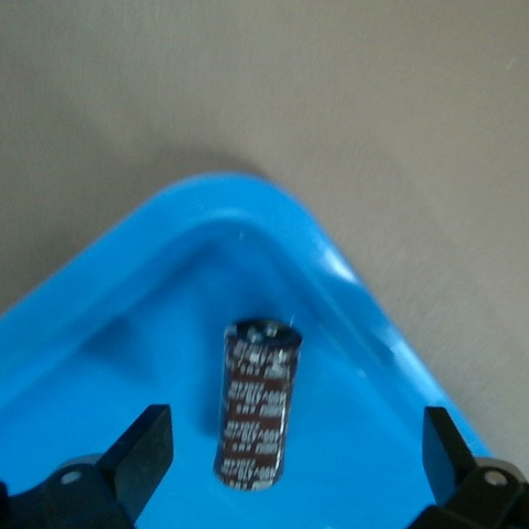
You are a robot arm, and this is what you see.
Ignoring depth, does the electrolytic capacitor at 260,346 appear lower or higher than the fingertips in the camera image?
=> higher
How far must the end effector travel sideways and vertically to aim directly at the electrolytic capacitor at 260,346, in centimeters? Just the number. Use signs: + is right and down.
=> (-1.2, -3.6)
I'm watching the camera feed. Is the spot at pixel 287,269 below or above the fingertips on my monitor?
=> above
